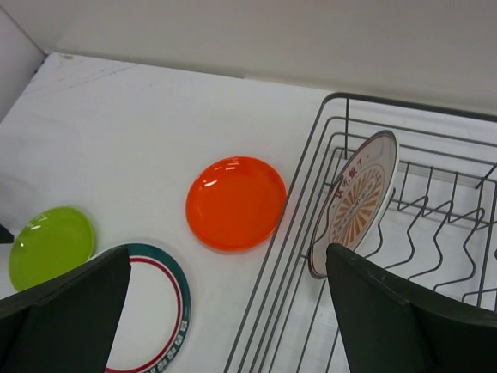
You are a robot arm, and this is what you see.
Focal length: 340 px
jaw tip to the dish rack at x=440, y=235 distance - 0.387 metres.
